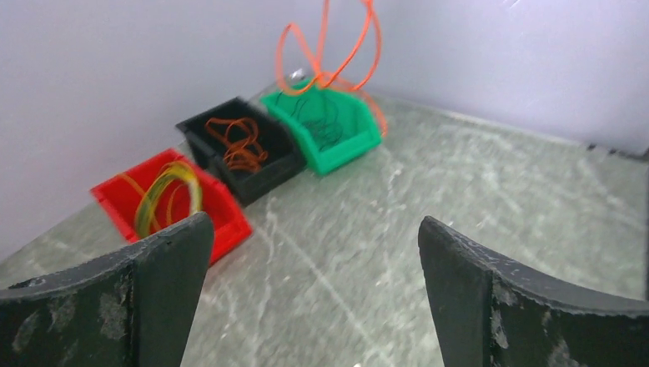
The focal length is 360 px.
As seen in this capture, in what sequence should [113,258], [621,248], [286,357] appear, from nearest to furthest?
[113,258]
[286,357]
[621,248]

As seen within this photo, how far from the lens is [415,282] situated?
1.361 feet

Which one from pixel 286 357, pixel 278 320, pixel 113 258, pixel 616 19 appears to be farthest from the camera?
pixel 616 19

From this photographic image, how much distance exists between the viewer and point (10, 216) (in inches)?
19.28

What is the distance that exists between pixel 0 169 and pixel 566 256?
71.8 cm

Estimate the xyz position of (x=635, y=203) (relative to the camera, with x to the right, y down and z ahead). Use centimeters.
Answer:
(41.7, 2.6, 47.3)

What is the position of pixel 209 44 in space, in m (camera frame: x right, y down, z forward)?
(-0.212, -0.257, 0.664)

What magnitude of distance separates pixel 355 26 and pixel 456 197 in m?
0.43

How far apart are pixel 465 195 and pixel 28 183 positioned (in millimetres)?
610

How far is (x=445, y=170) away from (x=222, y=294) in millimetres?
365

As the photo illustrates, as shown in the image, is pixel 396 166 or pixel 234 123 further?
pixel 234 123

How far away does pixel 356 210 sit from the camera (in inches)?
19.98

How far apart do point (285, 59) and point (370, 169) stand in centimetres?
41.3

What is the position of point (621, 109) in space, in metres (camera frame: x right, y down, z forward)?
(0.473, -0.118, 0.561)

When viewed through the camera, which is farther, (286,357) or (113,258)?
(286,357)

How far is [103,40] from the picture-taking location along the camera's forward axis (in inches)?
20.43

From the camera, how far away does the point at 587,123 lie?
1.967ft

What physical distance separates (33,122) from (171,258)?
514 millimetres

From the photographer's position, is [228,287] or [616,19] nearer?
[228,287]

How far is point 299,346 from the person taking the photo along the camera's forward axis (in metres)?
0.37

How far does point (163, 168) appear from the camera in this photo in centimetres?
50.9

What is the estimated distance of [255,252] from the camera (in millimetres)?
469

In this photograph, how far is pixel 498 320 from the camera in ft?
0.26
